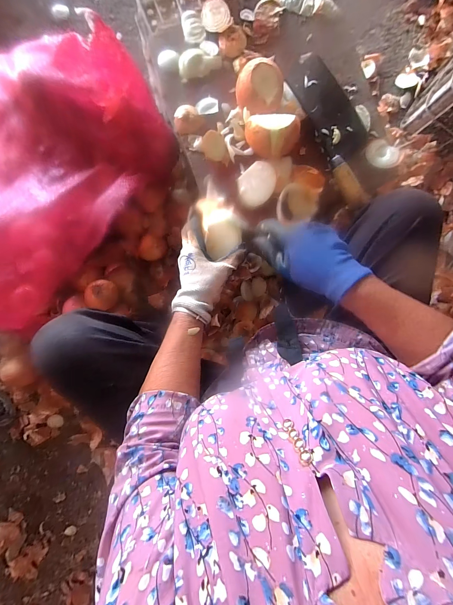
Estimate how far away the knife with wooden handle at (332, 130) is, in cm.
43.4
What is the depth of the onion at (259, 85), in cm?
41.4
